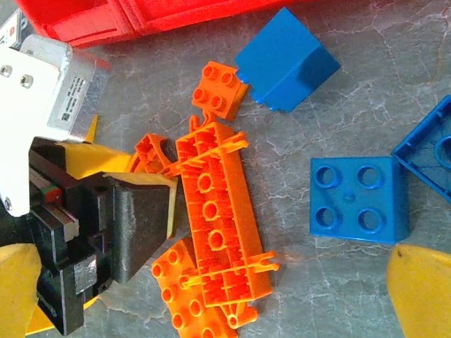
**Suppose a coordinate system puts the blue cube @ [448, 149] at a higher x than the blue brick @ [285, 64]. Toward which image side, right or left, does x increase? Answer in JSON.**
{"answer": "right"}

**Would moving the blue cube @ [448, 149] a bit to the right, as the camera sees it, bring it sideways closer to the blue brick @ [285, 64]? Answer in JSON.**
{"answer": "no"}

